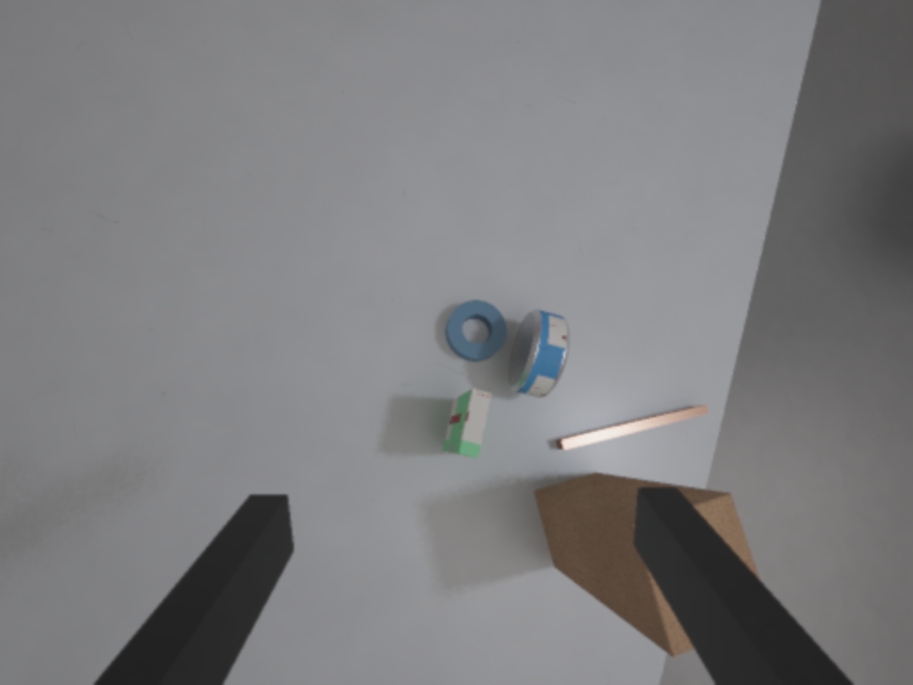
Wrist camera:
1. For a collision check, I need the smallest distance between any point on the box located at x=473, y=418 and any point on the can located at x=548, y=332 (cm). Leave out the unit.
3.8
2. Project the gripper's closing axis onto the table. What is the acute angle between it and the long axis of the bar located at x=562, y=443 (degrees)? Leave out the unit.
12
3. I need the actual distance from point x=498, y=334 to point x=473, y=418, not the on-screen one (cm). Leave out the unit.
13.1
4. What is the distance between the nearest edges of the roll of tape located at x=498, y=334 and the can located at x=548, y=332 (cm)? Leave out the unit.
1.2
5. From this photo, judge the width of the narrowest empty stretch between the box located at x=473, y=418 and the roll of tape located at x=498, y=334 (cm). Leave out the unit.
4.3
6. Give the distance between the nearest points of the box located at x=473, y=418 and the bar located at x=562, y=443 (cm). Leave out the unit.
9.9
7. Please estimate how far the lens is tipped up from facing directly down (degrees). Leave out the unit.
15
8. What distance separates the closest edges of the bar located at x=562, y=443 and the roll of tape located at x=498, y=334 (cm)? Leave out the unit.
11.2
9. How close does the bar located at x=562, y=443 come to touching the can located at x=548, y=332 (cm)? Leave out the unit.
5.2
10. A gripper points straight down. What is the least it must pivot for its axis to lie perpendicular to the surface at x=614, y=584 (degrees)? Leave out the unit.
90
